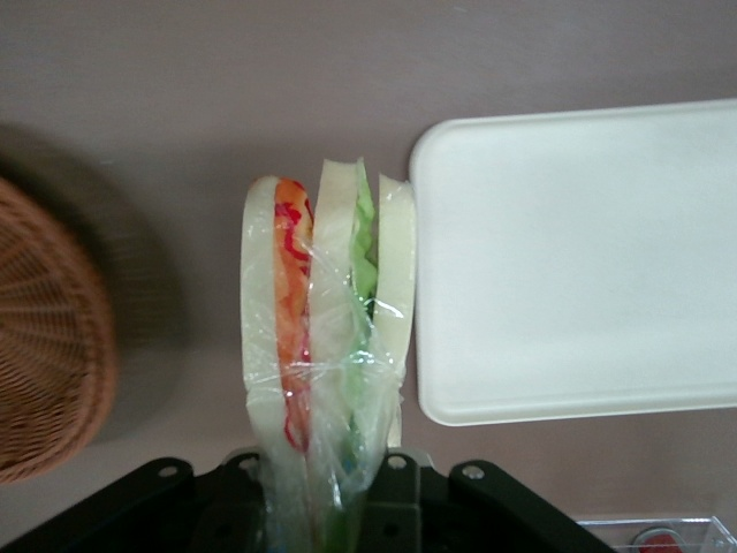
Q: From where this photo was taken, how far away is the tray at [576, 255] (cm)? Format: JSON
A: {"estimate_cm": 35.9}
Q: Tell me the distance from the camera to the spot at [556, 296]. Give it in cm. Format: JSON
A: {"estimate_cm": 37.2}
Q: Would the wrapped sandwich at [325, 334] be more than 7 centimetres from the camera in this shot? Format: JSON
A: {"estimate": true}
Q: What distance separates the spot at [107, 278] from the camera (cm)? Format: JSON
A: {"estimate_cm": 36.0}
